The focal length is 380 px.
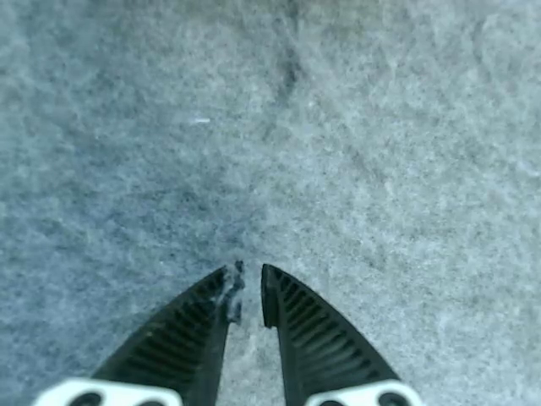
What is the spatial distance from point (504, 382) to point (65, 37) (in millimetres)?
198

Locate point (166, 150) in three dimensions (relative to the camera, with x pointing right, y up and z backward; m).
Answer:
(-0.038, 0.018, -0.128)

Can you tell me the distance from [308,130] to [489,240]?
8.0 centimetres

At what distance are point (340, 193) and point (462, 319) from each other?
66 millimetres

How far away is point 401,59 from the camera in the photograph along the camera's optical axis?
145 mm

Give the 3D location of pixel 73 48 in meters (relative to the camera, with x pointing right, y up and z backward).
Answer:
(-0.068, 0.051, -0.126)

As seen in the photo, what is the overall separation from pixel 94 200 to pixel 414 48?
127 mm

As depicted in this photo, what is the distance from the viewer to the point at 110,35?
5.05 inches

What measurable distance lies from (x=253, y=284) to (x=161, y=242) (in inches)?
1.33

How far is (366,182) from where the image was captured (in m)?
0.14

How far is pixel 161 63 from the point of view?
0.428ft

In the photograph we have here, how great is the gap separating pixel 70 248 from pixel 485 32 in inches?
6.77

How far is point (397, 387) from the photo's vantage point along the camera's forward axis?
3.02 inches

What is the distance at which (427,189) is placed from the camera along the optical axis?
143 mm

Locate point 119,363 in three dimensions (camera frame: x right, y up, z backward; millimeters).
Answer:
(-34, -33, -80)

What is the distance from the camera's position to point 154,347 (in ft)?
0.28

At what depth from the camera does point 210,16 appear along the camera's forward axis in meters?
0.14

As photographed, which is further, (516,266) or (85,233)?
(516,266)

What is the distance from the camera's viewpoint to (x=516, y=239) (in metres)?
0.15
